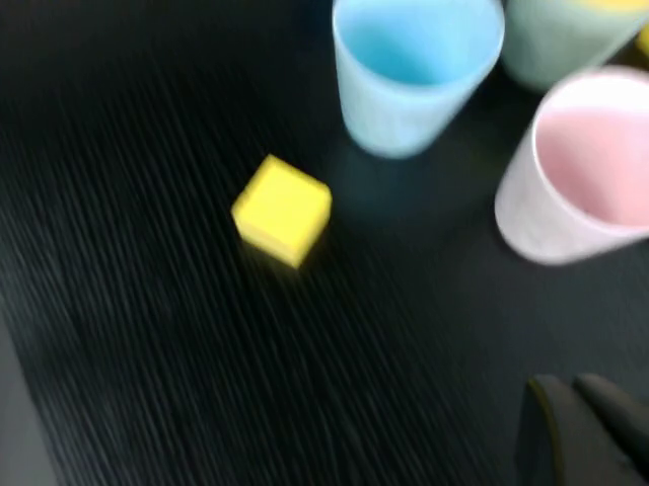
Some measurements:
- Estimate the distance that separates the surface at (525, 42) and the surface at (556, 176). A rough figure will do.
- approximately 3 inches
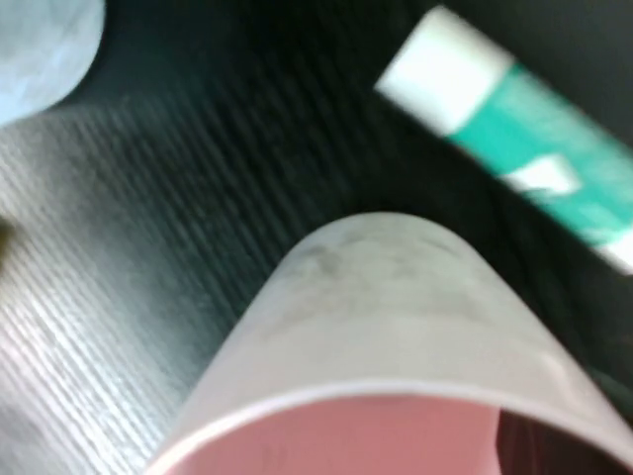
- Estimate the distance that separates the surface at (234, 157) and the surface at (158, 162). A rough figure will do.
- approximately 1 inch
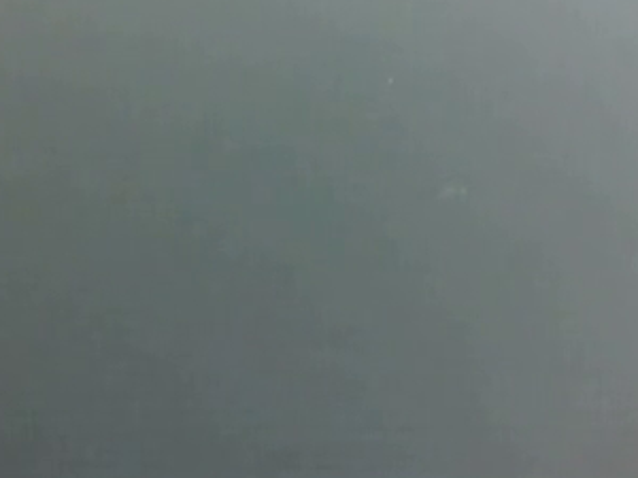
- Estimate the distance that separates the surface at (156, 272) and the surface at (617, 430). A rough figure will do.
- approximately 3 inches
